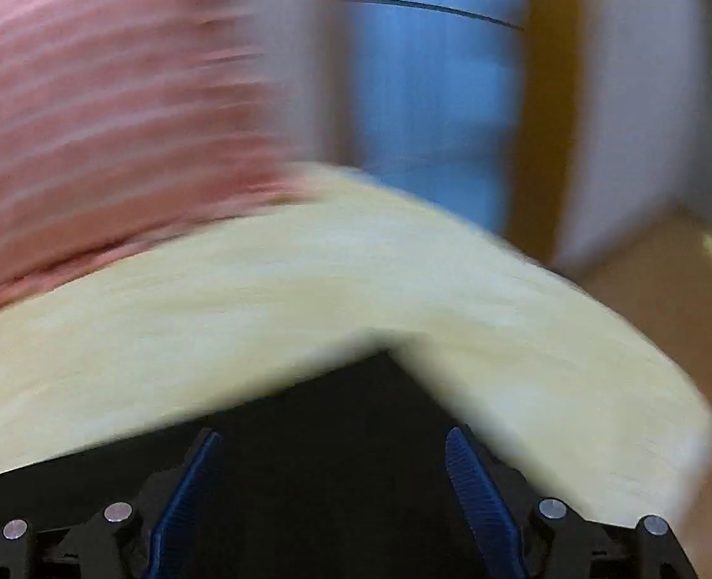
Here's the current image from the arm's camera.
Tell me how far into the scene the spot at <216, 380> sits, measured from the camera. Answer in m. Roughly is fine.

0.18 meters

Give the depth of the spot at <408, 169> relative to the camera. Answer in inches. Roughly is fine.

47 inches

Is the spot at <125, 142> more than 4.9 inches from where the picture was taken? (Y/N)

Y

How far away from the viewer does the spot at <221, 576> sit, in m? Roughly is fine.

0.10 meters

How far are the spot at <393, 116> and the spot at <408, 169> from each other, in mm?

189 millimeters

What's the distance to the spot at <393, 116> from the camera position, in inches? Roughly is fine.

42 inches

